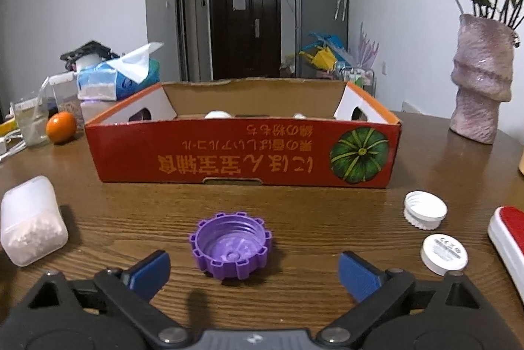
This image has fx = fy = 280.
### Planning a pinch grasp: is the purple ridged plastic cap narrower than the 4cm finger gap?
no

### I'd like to know the distance between the purple ridged plastic cap seen at (229, 244) and the white plastic container seen at (32, 226).
Around 16.0cm.

### Estimate the distance between the camera and the red cardboard box.
Roughly 25.3cm from the viewpoint.

